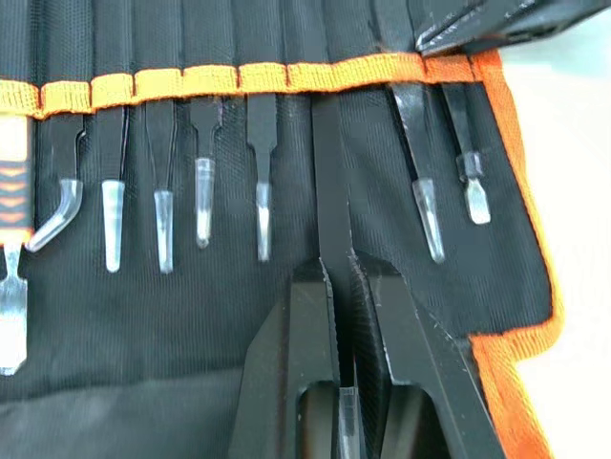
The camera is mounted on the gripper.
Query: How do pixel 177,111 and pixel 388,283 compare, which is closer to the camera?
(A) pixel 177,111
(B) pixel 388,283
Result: (B)
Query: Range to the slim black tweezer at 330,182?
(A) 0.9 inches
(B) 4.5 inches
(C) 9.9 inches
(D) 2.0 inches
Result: (B)
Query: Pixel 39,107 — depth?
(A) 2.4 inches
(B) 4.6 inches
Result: (B)
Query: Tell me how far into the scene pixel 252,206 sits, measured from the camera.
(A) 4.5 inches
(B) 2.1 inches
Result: (A)
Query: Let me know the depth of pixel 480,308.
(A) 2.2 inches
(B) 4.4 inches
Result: (B)
